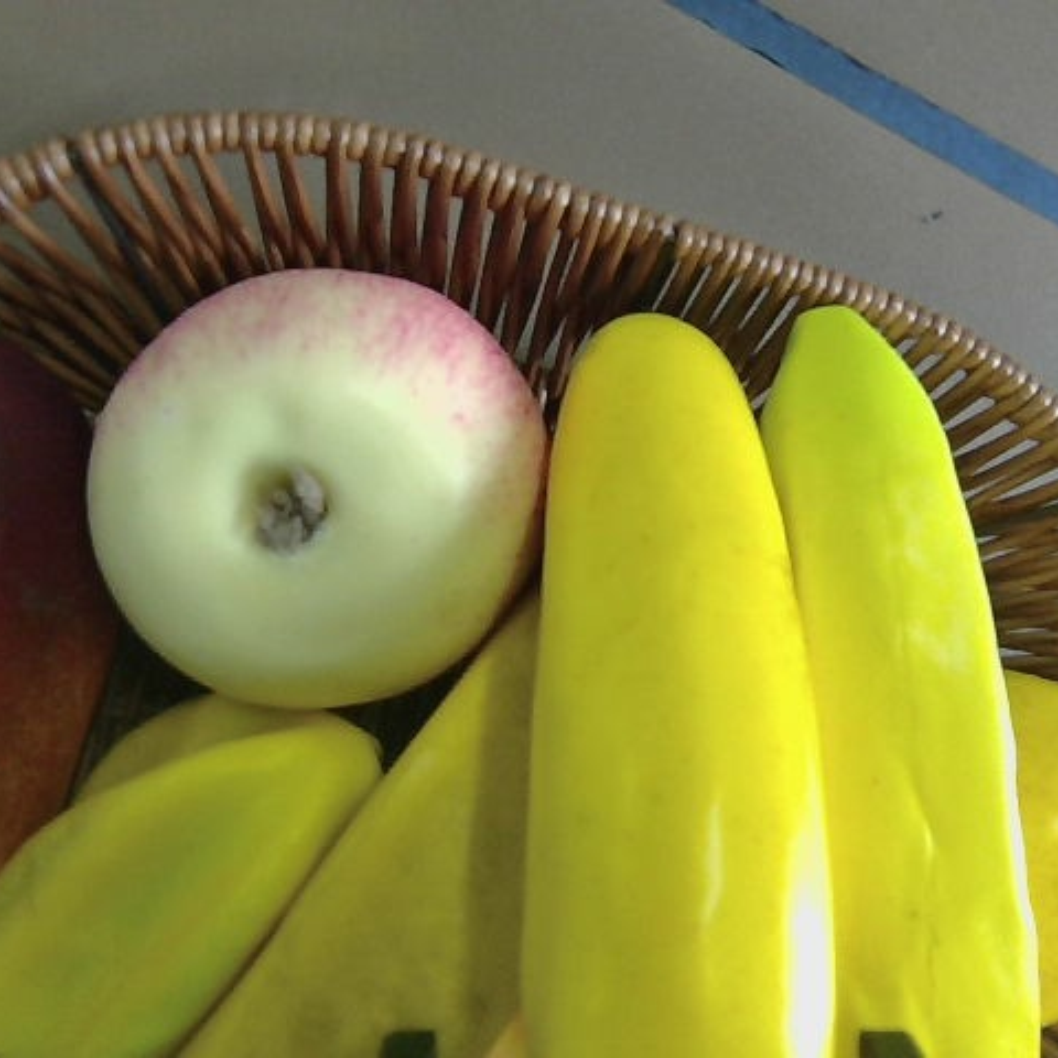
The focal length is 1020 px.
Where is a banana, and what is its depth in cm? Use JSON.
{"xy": [675, 937], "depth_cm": 12.3}
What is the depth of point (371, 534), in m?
0.157
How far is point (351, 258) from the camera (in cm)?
20.3
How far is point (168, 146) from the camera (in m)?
0.178
